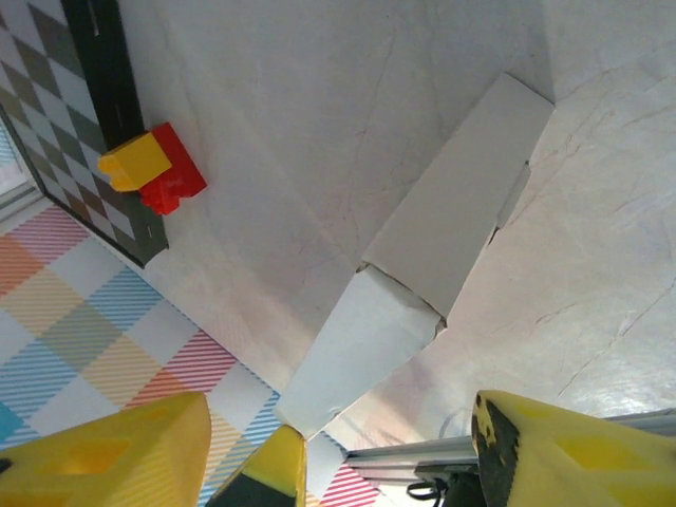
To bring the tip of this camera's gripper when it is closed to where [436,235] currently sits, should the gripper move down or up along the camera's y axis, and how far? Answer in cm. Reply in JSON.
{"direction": "up", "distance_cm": 4.1}

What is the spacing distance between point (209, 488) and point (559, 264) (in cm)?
63.3

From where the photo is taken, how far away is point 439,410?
0.418m

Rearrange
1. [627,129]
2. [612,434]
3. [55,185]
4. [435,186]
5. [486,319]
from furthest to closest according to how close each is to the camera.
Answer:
1. [55,185]
2. [486,319]
3. [627,129]
4. [435,186]
5. [612,434]

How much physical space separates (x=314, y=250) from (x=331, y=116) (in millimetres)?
132

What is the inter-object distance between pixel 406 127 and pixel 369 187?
54 mm

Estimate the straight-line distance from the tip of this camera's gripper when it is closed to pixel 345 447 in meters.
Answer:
0.646

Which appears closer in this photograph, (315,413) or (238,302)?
(315,413)

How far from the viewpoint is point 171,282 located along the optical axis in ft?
2.028

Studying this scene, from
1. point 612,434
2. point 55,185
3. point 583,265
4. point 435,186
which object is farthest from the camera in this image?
point 55,185

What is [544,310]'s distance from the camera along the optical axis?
0.258 m

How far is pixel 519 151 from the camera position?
14.8 centimetres

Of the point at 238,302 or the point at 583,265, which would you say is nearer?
the point at 583,265

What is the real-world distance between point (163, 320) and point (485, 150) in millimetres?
699

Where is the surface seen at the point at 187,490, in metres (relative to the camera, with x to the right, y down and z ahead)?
(-0.029, 0.047, 0.082)

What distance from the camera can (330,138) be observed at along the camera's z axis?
0.263 m

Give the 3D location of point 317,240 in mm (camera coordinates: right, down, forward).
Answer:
(-13, -12, 343)

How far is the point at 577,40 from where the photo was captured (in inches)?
6.32

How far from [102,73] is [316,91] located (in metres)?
0.179

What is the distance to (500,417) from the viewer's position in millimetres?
78

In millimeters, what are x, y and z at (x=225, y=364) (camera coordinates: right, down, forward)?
(-190, 195, 733)

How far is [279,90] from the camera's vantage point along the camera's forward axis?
0.261 meters

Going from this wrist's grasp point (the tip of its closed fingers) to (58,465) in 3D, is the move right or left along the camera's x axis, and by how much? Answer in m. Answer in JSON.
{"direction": "left", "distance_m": 0.045}

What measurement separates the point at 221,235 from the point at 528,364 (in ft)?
1.003

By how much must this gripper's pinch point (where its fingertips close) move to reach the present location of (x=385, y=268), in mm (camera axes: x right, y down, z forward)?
(12, -31, 18)

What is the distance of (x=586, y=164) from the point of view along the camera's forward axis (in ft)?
0.617

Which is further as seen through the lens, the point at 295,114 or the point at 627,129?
the point at 295,114
